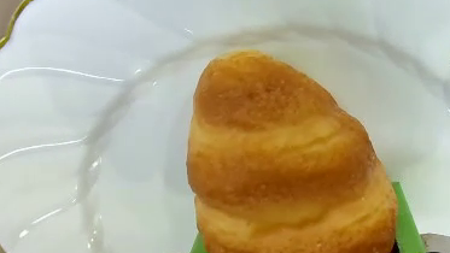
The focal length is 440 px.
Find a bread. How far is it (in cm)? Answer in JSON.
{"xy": [282, 162], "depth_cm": 10.1}
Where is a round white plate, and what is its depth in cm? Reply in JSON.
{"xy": [126, 40], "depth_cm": 11.4}
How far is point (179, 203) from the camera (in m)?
0.144
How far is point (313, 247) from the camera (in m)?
0.102
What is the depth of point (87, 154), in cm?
13.1
